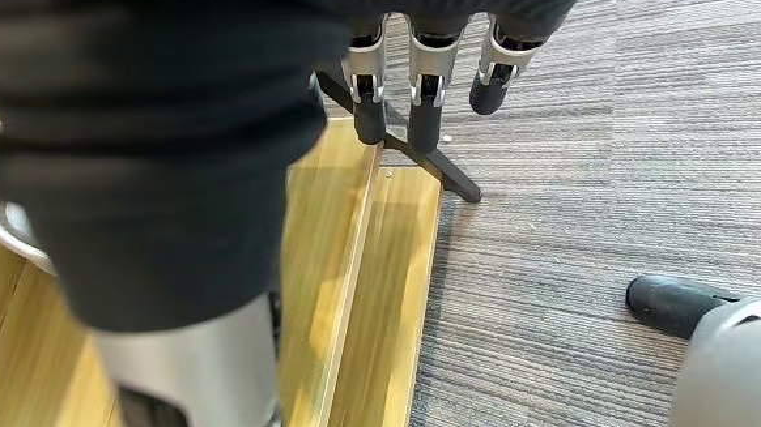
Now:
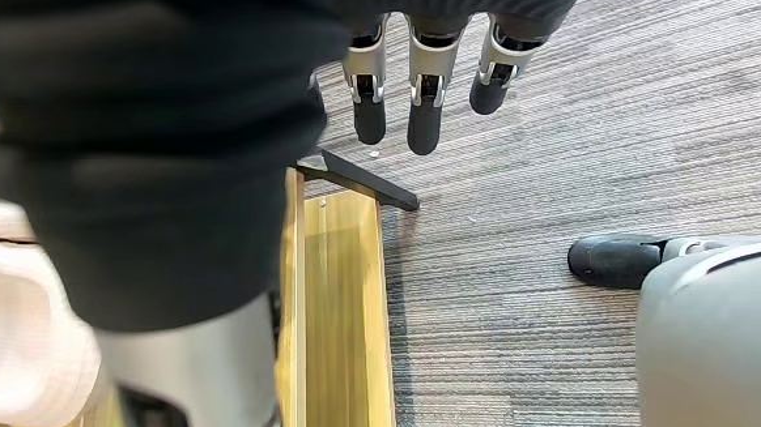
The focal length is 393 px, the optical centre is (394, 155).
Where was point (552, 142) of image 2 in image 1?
[639, 168]
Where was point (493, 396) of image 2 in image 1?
[512, 403]
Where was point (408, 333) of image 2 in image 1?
[441, 319]
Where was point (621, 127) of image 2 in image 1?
[722, 169]
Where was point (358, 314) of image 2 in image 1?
[400, 287]
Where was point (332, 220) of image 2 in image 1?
[395, 192]
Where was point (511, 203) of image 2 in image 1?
[579, 220]
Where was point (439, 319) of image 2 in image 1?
[475, 314]
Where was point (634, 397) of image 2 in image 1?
out of view
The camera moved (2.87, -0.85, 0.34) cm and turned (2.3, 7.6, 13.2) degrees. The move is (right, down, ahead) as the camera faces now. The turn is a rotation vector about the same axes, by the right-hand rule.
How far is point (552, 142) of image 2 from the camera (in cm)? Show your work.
In image 1: (639, 168)
Lens distortion: small
Corrected for the turn = (639, 168) rotated by (-2.3, -7.6, -13.2) degrees = (571, 136)
Disparity in x = 571 - 552 = 19 px
Pixels from centre = 571 - 394 = 177 px
Depth = (focal length * move right - pixels from centre * move ahead) / disparity = (393 * 2.87 - 177 * 0.34) / 19 = (1127.91 - 60.18) / 19 = 1067.73 / 19 = 56.2 cm
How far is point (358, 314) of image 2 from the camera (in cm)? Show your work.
In image 1: (400, 287)
Lens distortion: small
Corrected for the turn = (400, 287) rotated by (-2.3, -7.6, -13.2) degrees = (380, 306)
Disparity in x = 380 - 358 = 22 px
Pixels from centre = 380 - 394 = -14 px
Depth = (focal length * move right - pixels from centre * move ahead) / disparity = (393 * 2.87 - (-14) * 0.34) / 22 = (1127.91 - (-4.76)) / 22 = 1132.67 / 22 = 51.5 cm
